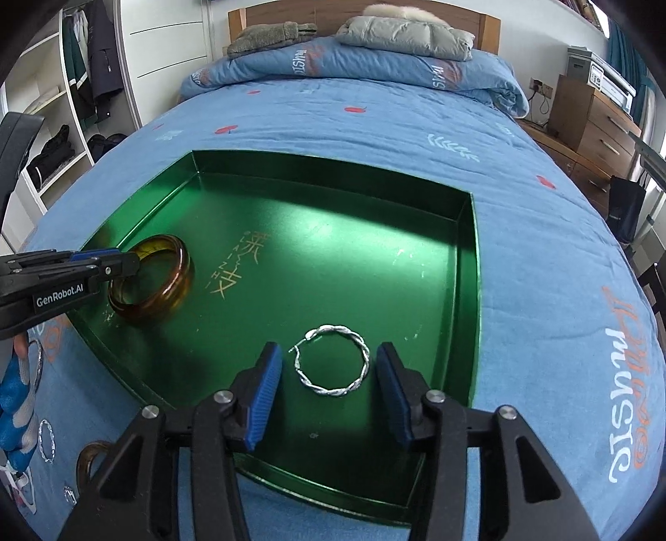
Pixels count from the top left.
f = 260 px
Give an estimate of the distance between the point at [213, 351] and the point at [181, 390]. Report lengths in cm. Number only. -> 3.1
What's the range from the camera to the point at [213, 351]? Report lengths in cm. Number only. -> 13.2
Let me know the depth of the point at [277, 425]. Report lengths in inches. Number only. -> 4.3
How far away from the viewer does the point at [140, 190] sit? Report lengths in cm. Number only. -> 19.5
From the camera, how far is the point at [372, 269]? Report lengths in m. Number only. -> 0.169
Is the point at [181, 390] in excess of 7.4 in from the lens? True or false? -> False
